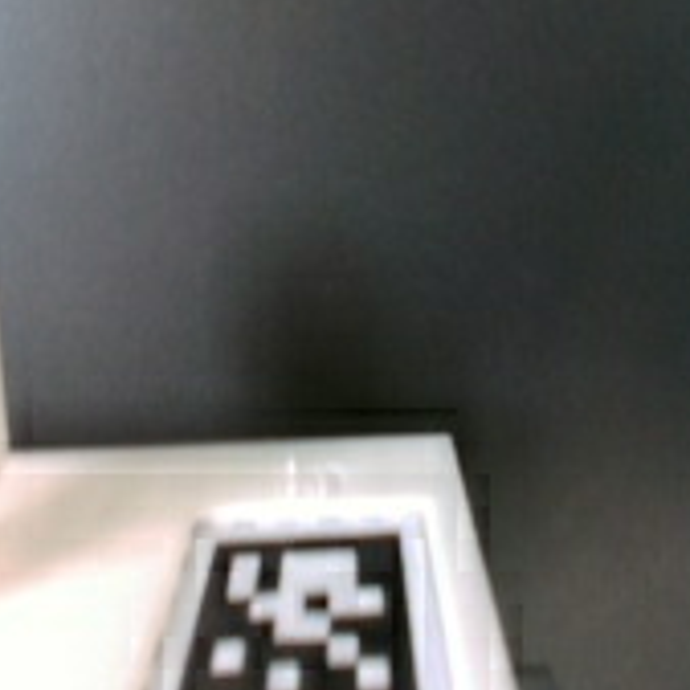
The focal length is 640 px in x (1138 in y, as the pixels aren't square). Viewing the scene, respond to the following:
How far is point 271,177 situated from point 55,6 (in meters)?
0.033

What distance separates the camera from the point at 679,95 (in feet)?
0.296

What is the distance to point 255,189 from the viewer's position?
0.313 ft

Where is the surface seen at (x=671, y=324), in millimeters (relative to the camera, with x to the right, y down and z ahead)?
(49, -2, 95)

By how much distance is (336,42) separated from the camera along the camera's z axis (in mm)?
92

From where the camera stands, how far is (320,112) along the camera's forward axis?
0.093 metres

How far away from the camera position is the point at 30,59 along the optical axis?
0.310ft

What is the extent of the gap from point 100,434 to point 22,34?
0.113 ft

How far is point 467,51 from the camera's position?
0.091 m

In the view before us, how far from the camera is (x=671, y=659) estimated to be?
0.334 ft

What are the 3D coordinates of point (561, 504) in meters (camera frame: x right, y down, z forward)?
(0.034, 0.014, 0.099)

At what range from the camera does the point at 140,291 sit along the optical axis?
0.098m

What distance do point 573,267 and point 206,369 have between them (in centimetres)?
5.6

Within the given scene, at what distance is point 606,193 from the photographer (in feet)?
0.304

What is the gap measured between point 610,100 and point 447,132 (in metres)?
0.023

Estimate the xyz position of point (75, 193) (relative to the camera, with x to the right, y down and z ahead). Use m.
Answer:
(-0.040, -0.012, 0.097)

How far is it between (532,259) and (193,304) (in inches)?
2.00
